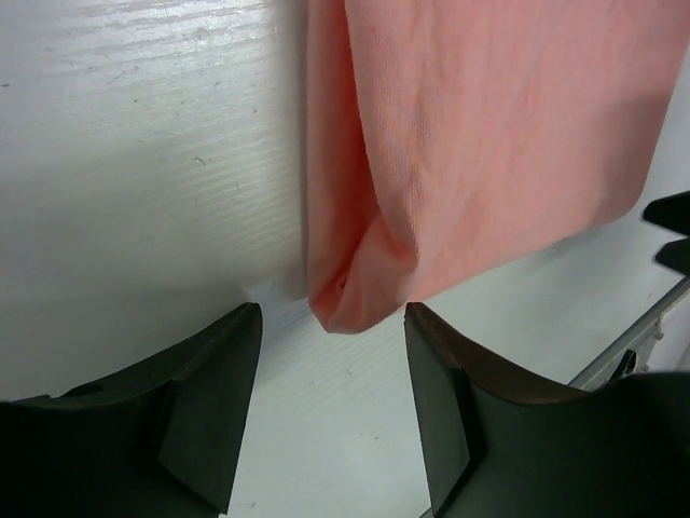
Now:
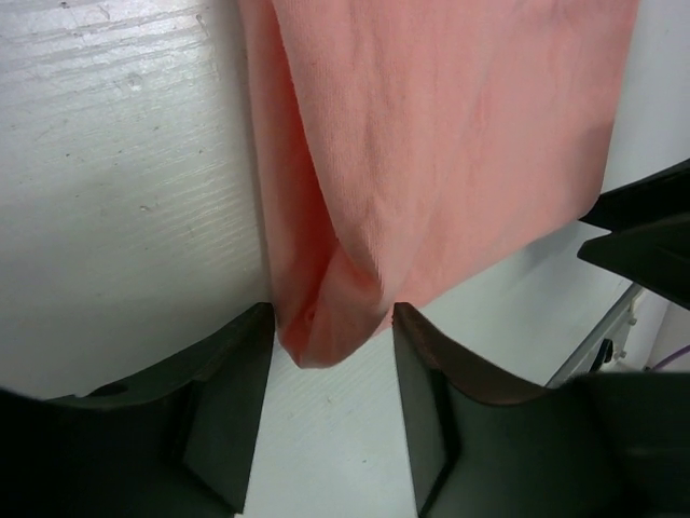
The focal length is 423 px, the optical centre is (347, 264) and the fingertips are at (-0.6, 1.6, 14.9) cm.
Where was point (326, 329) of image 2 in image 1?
[356, 297]
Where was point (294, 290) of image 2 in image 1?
[330, 256]
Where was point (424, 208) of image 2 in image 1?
[464, 185]
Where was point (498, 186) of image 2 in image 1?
[534, 175]
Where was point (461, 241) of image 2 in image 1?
[496, 226]
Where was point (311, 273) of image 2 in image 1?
[346, 241]
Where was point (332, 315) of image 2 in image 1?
[363, 284]
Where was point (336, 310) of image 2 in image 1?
[368, 278]
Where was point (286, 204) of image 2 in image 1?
[329, 170]
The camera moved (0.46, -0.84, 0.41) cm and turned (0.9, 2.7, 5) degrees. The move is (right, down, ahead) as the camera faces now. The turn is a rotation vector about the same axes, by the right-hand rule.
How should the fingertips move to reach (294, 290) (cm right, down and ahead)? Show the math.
Same point in image 1: (330, 256)
Lens distortion: small
Without the rotation = (330, 256) rotated by (-0.9, -2.7, -5) degrees = (310, 265)
Parallax in y = 265 - 290 = -25 px
Pixels from centre = 265 - 264 = 1 px
Depth = (focal length × move down - pixels from centre × move ahead) / parallax = (423 × (-0.84) - 1 × 0.41) / (-25) = (-355.32 - 0.41) / (-25) = -355.73 / (-25) = 14.2 cm
Right of the camera = (x - centre x) × depth / focal length = (294 - 347) × 14.2 / 423 = -1.8 cm
Down from the camera = (y - centre y) × depth / focal length = (290 - 264) × 14.2 / 423 = 0.9 cm
From the fingertips = (right, down, depth) - fingertips = (-1.8, 0.9, 14.2) - (-0.6, 1.6, 14.9) = (-1.2, -0.7, -0.7) cm
Is that point where the fingertips would close? maybe
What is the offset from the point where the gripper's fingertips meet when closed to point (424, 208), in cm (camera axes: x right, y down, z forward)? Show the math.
Same point in image 1: (464, 185)
Lens distortion: small
Without the rotation = (464, 185) rotated by (-0.9, -2.7, -5) degrees = (436, 184)
Parallax in y = 184 - 208 = -24 px
Pixels from centre = 184 - 264 = -80 px
Depth = (focal length × move down - pixels from centre × move ahead) / parallax = (423 × (-0.84) - (-80) × 0.41) / (-24) = (-355.32 - (-32.8)) / (-24) = -322.52 / (-24) = 13.4 cm
Right of the camera = (x - centre x) × depth / focal length = (424 - 347) × 13.4 / 423 = 2.4 cm
Down from the camera = (y - centre y) × depth / focal length = (208 - 264) × 13.4 / 423 = -1.8 cm
From the fingertips = (right, down, depth) - fingertips = (2.4, -1.8, 13.4) - (-0.6, 1.6, 14.9) = (3.0, -3.4, -1.5) cm
Is that point where the fingertips would close? no
